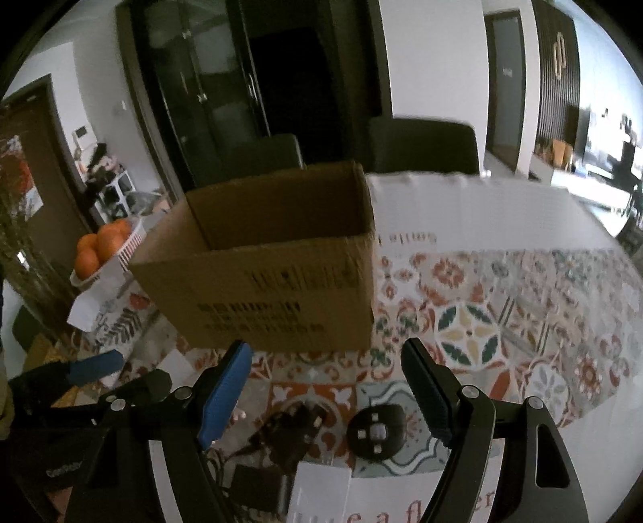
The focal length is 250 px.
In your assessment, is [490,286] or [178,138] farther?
[178,138]

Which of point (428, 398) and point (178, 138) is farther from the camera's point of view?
point (178, 138)

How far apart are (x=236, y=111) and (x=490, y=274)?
155.5 cm

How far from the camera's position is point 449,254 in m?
0.347

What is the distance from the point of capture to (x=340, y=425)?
21.0 cm

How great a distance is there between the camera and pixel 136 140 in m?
1.155

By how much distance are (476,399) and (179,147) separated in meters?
1.922

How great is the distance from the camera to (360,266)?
0.542ft

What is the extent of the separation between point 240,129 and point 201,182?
53.4 cm

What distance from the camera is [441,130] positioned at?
610mm

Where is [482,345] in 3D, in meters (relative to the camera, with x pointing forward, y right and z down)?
(0.238, 0.182, 0.079)

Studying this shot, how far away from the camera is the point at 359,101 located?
1212 mm

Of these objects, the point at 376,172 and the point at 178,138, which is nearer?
the point at 376,172

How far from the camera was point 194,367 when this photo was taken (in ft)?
0.895

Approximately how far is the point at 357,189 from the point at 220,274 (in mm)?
176

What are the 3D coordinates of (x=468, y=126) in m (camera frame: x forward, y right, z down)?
(0.576, 0.451, -0.472)

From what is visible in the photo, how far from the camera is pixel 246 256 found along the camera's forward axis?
6.49 inches

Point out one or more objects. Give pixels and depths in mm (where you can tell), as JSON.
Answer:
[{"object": "white flat box", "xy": [322, 491]}, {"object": "open cardboard box", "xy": [261, 282], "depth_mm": 182}, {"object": "table", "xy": [462, 209], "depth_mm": 423}, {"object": "black round remote", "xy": [376, 431], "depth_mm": 179}]
